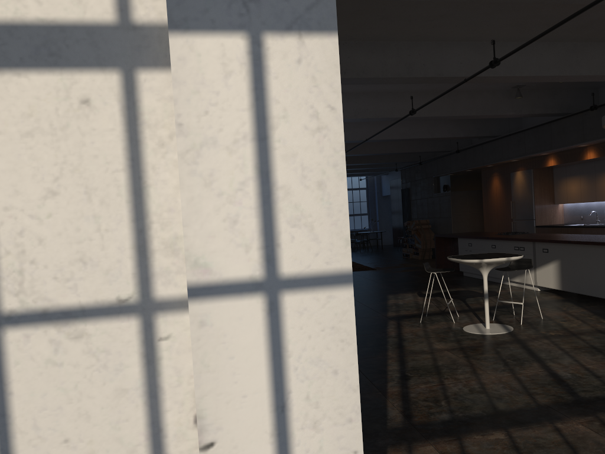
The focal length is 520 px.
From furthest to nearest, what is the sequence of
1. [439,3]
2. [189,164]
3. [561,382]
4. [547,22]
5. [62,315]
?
[547,22]
[439,3]
[561,382]
[62,315]
[189,164]

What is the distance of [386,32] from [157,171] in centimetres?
630

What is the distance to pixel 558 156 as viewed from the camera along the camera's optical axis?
11.9 m

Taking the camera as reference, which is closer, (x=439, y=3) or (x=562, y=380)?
(x=562, y=380)

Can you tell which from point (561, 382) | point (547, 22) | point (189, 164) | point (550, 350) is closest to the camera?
point (189, 164)

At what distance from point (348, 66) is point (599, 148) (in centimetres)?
625

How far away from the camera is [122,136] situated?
52.1 inches

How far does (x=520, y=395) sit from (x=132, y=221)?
3.89 m

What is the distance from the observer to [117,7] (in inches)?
51.7

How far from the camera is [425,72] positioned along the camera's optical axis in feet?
24.3

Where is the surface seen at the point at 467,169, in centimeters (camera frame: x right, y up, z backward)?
(413, 200, -1513)

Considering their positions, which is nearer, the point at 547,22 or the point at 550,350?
the point at 550,350

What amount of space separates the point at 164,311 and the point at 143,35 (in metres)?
0.70

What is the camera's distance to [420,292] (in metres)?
10.2

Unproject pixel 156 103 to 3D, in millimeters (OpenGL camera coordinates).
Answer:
(-430, 344, -1338)

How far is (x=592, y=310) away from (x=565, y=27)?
13.1 feet

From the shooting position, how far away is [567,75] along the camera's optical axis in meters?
7.86

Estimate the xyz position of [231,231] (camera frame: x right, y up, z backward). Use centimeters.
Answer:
(-22, 2, -125)

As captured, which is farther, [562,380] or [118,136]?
[562,380]

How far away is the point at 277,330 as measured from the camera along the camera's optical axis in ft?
4.20

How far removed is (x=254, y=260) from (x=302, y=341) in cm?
23

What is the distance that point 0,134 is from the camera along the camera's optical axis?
4.16 feet

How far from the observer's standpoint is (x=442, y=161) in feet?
55.1
